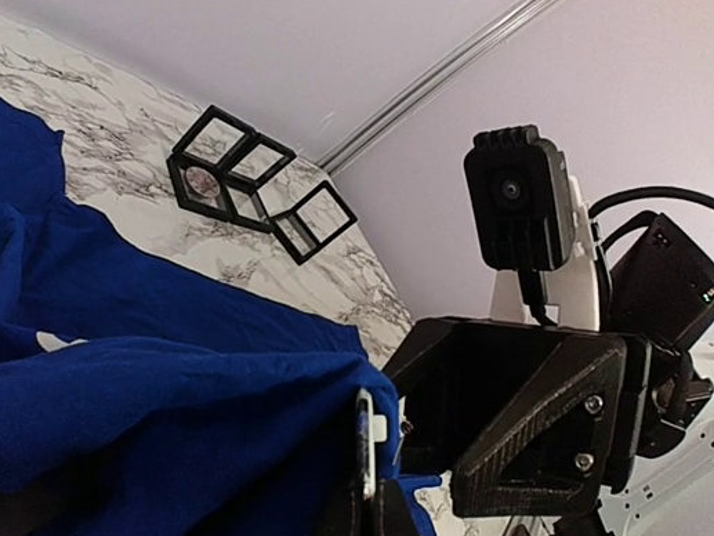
**Question:** Which is nearest the camera out of point (x=555, y=464) and point (x=363, y=40)? Reply in plain English.
**Answer:** In the depth comparison of point (x=555, y=464) and point (x=363, y=40), the closer one is point (x=555, y=464).

**Question:** How far does the camera sit from point (x=350, y=171), in metres? Reply in plain English.
**Answer:** From where the picture was taken, point (x=350, y=171) is about 0.933 meters away.

**Question:** how far away is point (x=667, y=32) from the camera in this shot
Report lengths in metres. Reply in plain English.
**Answer:** The distance between the camera and point (x=667, y=32) comes out to 0.654 meters.

